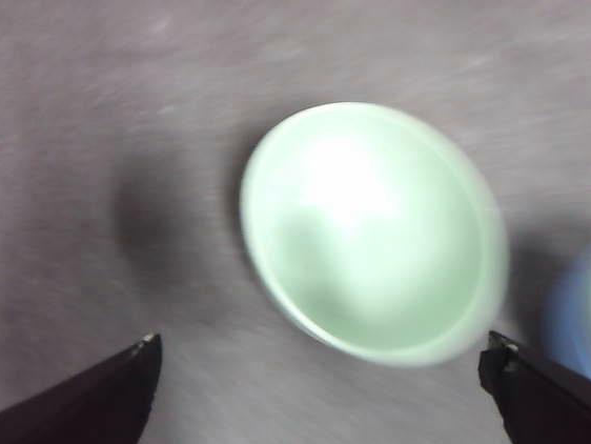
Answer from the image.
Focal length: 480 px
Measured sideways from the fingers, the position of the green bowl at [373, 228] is 3.1 cm right.
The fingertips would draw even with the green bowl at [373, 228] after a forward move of 17.0 cm.
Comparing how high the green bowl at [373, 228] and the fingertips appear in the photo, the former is higher.
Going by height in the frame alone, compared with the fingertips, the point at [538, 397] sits lower.
